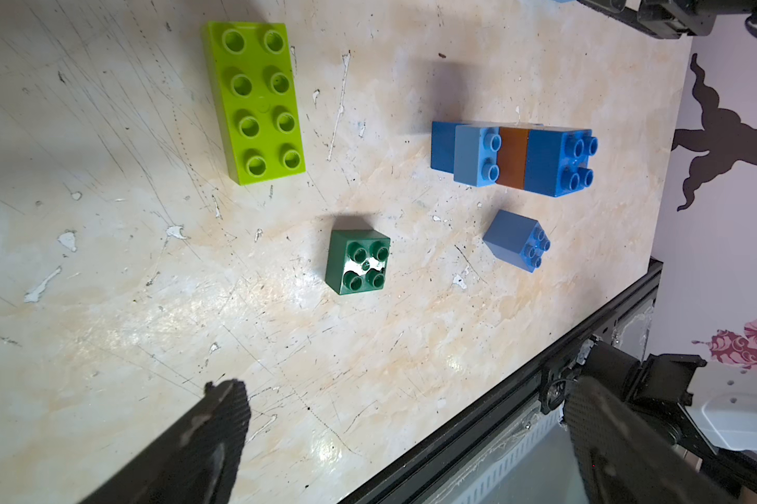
<question>Is the gripper pointing at the lime brick at column 248, row 58 tightly enough, meaning within 4.8 cm?</question>
<answer>no</answer>
<question>Identify whether the dark green square at column 356, row 245 is left or right of the gripper in the image. Tell me briefly.</question>
<answer>Left for the dark green square at column 356, row 245.</answer>
<question>What is the depth gap between the gripper fingertips and the lime brick at column 248, row 58, along the approach direction only (centimetres)? Tell me briefly.</question>
<answer>9.6 cm or so.</answer>
<question>How far must the fingertips go to be at the blue square at column 516, row 238 (centimetres)? Tell me briefly.</question>
<answer>Something like 21.6 cm.</answer>
<question>camera to the dark green square at column 356, row 245 distance pls
(Unit: centimetres) Tell me briefly.</question>
<answer>The camera is 20.0 cm from the dark green square at column 356, row 245.</answer>
